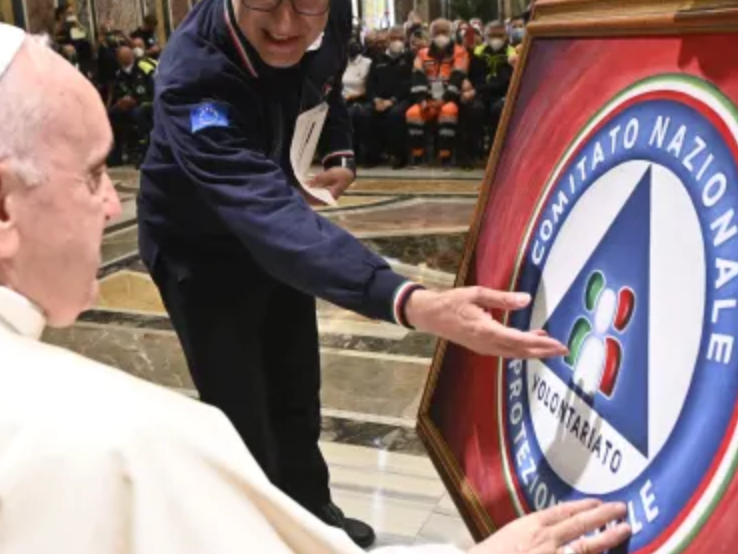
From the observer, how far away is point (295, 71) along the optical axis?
1.93 m

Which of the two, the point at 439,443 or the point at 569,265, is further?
the point at 439,443

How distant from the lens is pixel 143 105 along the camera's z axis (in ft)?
32.1

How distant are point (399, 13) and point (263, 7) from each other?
19523 millimetres

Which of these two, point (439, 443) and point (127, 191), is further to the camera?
point (127, 191)

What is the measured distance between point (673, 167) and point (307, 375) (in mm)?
1403

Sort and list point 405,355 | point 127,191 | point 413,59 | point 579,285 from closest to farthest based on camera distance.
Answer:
point 579,285
point 405,355
point 127,191
point 413,59

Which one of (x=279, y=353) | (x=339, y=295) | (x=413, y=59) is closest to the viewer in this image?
(x=339, y=295)

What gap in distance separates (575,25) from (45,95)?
807mm

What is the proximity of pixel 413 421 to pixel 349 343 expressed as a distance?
0.91 m

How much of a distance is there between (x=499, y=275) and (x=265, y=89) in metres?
0.73

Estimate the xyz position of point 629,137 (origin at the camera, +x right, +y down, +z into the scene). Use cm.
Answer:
(33, -18, 112)

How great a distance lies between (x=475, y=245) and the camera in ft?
5.18

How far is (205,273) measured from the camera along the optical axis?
1.95 m

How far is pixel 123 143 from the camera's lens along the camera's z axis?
10014 mm

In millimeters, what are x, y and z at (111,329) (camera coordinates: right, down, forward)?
(-1272, 255, 4317)

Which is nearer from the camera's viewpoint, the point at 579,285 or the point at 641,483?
the point at 641,483

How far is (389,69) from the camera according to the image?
9.73 meters

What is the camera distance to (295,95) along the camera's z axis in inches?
77.3

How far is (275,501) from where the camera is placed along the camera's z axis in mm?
857

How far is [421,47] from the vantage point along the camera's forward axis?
1041 centimetres

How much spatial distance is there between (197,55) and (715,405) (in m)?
1.26

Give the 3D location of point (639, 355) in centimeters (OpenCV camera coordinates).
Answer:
(31, 9, 101)
